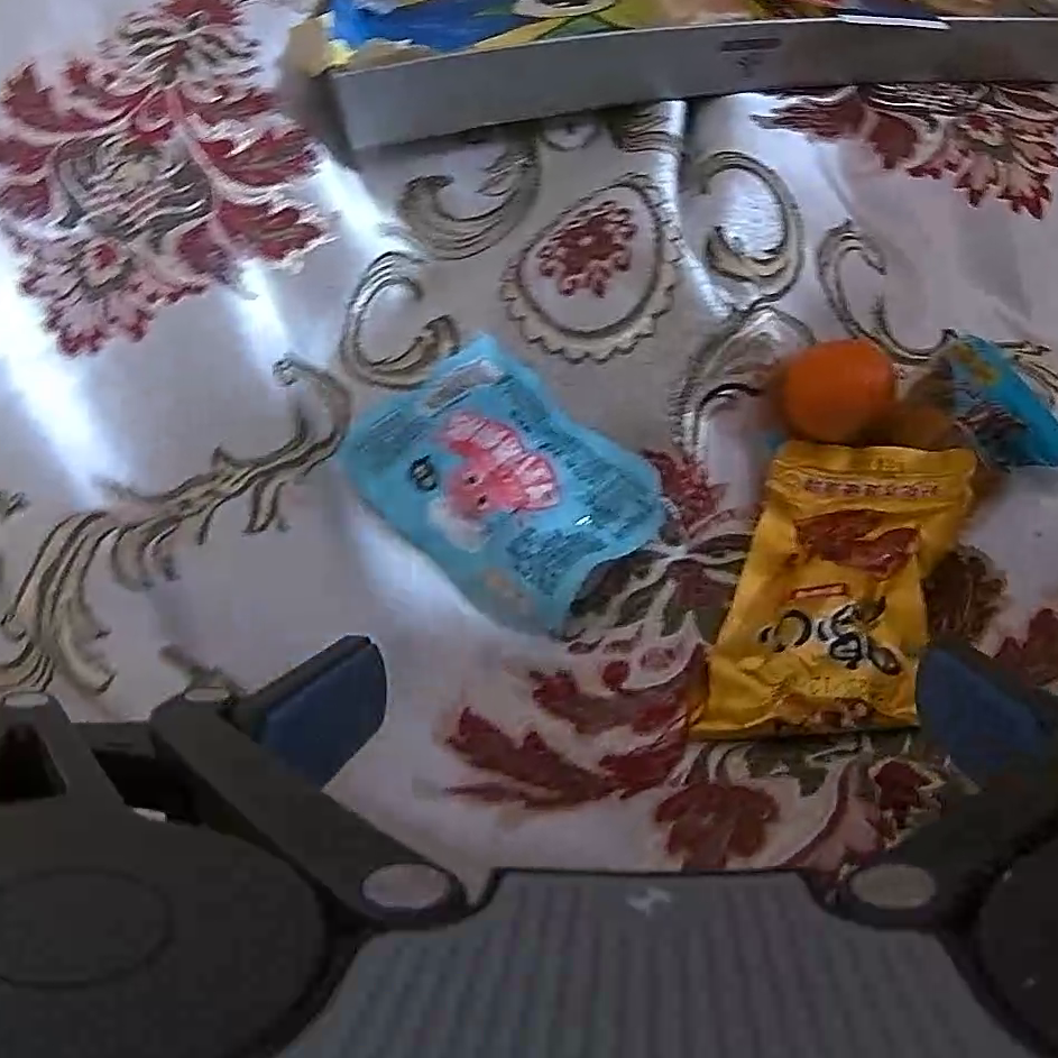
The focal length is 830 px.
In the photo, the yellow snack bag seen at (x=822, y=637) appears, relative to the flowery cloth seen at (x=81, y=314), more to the right.
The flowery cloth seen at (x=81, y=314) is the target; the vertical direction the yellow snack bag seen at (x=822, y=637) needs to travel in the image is up.
